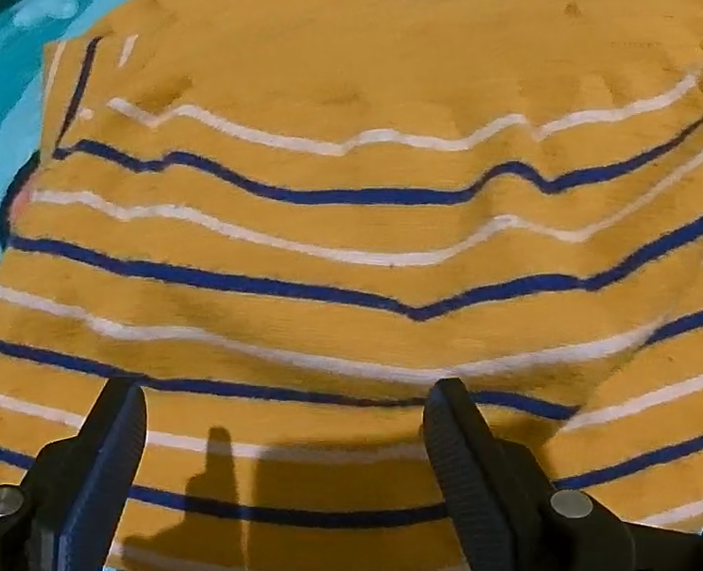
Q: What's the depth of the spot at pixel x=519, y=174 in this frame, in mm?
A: 166
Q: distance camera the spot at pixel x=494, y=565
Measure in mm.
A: 78
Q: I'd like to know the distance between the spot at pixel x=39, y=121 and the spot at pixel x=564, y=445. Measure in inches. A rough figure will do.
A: 11
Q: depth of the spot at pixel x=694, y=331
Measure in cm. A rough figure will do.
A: 17
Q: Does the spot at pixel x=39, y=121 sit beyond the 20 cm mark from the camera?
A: Yes
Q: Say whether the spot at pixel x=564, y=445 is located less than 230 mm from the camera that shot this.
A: Yes
